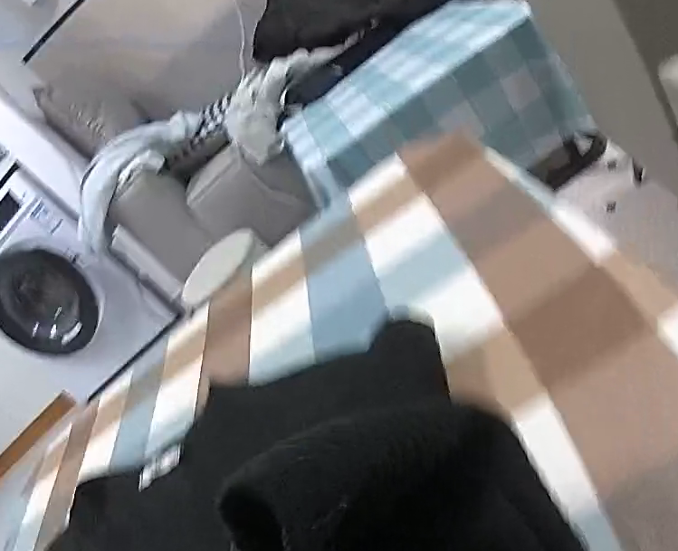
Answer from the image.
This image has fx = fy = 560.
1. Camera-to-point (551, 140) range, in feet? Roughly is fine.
The camera is 4 feet from point (551, 140).
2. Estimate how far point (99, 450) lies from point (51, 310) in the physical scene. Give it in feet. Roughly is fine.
6 feet or so.
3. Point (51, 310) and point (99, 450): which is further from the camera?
Looks like point (51, 310).
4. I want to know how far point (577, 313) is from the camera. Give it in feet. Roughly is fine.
Estimated at 1 foot.
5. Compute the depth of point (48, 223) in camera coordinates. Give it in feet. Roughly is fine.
It's 6 feet away.
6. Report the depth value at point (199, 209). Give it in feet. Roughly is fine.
The camera is 6 feet from point (199, 209).
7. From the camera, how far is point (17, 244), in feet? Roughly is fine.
Point (17, 244) sits about 6 feet away.
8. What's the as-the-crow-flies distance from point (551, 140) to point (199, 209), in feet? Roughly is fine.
Roughly 4 feet.
